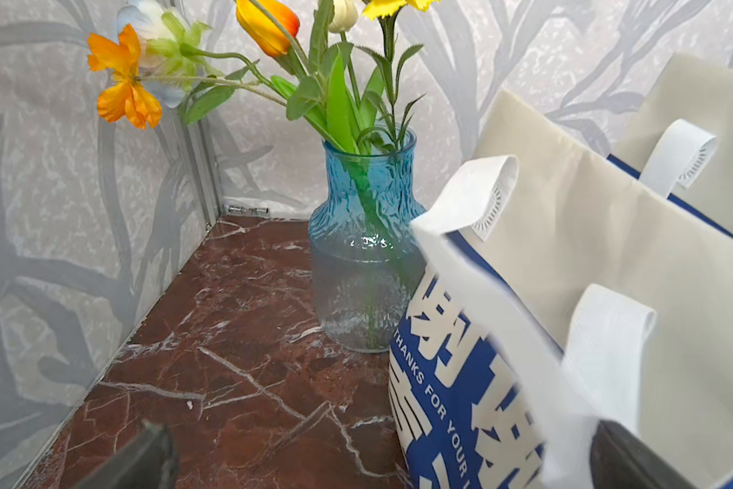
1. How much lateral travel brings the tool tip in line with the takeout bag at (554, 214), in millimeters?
Approximately 78 mm to the right.
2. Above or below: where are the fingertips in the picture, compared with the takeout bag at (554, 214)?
In the picture, the fingertips are below the takeout bag at (554, 214).
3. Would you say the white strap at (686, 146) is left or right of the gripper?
Going by the photo, right.
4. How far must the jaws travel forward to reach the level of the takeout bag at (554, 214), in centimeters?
10.4 cm more.
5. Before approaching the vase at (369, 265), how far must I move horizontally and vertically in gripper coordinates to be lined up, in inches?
Move the gripper 0.4 in to the left and 4.9 in down.
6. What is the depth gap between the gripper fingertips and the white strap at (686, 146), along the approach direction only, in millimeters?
189 mm or so.
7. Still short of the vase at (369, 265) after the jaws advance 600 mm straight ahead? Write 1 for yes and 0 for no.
0
